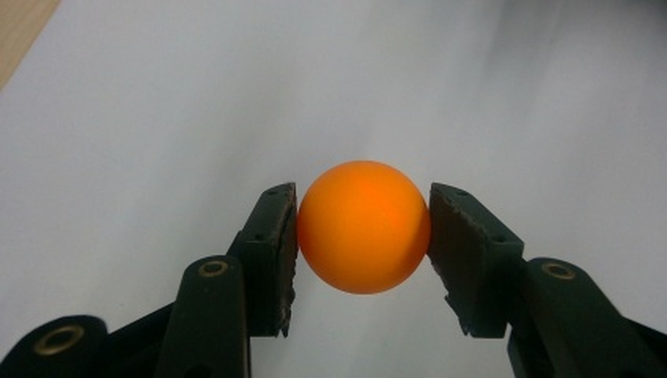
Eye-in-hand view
1. Camera-to-spot at pixel [140, 328] range? I need it in cm. Roughly is fine.
6 centimetres, roughly.
2. Is the camera more than 38 centimetres away from the spot at pixel [345, 54]? (yes/no)
no
3. Tell me the distance between the camera and the spot at pixel [353, 24]. I need it in cm. Roughly is fine.
It's roughly 26 centimetres from the lens.
4. Which is nearer to the camera, would you say: the spot at pixel [268, 277] or the spot at pixel [258, 144]?
The closer one is the spot at pixel [268, 277].
5. Estimate the distance that separates the spot at pixel [345, 54] and the spot at pixel [268, 277]. I need it in cm. Roughly is fine.
approx 22 centimetres
6. The spot at pixel [513, 214] is how far from the camera? I need it in cm. Roughly is fine.
Maybe 22 centimetres.
7. Compute the depth of the spot at pixel [132, 273] in camera coordinates. I need it in cm. Roughly is fine.
Maybe 22 centimetres.
